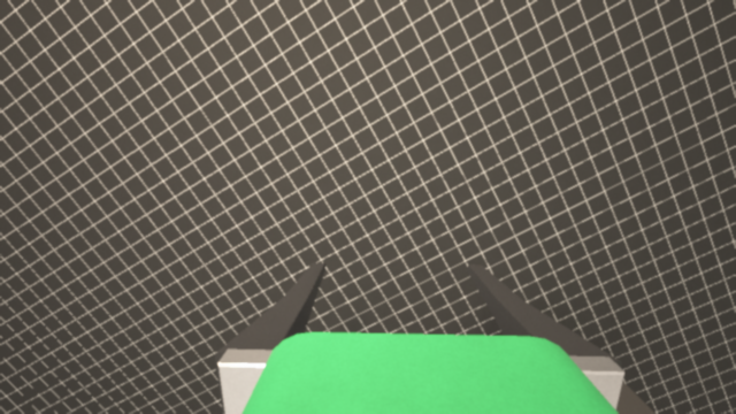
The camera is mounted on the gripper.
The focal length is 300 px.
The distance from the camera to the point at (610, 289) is twenty centimetres.
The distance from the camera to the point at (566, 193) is nineteen centimetres.
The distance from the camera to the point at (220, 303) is twenty-one centimetres.
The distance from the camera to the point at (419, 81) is seventeen centimetres.
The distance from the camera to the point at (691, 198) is nineteen centimetres.
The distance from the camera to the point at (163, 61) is seventeen centimetres.
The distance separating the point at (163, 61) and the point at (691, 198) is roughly thirty-three centimetres.
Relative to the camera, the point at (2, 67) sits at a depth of eighteen centimetres.
